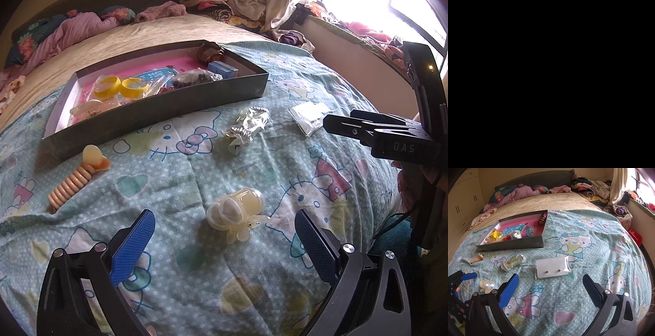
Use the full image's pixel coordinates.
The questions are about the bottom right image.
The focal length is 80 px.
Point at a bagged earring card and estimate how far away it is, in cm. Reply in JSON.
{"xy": [552, 268], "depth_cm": 16.1}
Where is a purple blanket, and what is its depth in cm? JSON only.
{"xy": [520, 194], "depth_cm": 105.9}
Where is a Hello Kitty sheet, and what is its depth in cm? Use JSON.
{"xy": [590, 248], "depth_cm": 19.4}
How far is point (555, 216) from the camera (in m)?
0.356
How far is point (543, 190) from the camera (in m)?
1.111
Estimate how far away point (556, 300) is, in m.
0.122
